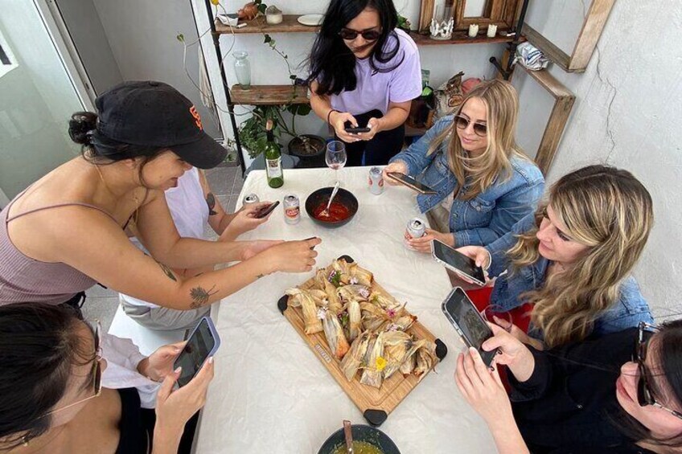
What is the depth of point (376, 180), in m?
1.852
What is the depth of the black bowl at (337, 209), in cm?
173.1
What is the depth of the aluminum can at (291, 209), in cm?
164.9
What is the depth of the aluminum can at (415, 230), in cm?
154.3
